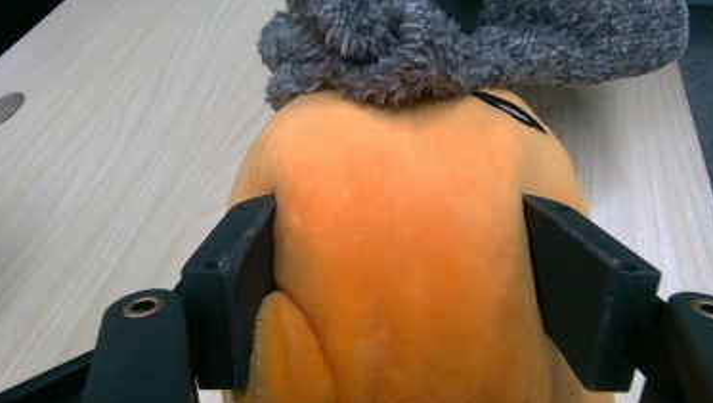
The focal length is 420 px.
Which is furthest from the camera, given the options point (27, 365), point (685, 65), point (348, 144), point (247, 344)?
point (685, 65)

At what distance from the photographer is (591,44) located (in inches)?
5.84

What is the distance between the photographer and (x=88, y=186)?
27.8cm

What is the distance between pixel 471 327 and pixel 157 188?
9.41 inches

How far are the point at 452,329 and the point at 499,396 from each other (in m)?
0.014

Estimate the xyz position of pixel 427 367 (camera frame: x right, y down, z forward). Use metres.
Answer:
(0.012, 0.029, 0.072)

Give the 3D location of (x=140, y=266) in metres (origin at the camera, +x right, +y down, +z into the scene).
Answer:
(-0.118, 0.035, 0.227)

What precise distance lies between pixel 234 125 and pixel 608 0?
22.0 cm

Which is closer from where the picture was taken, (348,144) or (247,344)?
(247,344)

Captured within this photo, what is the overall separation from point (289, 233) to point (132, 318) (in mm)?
30

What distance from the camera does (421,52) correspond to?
0.293 feet

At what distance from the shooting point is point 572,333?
7.0cm

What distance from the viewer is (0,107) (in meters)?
0.371

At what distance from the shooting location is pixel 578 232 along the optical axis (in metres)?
0.070

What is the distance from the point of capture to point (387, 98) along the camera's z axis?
95 millimetres

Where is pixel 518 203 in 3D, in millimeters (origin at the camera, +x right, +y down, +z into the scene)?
(35, 0, 88)

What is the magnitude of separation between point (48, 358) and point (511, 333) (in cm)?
23.1

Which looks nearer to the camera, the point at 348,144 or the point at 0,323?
the point at 348,144

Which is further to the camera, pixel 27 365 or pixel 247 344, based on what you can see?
pixel 27 365

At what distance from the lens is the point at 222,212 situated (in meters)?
0.236

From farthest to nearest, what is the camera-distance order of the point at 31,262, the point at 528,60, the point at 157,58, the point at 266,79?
the point at 157,58 → the point at 266,79 → the point at 31,262 → the point at 528,60

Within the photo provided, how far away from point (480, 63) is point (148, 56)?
1.138ft

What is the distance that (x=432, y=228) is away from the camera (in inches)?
3.10
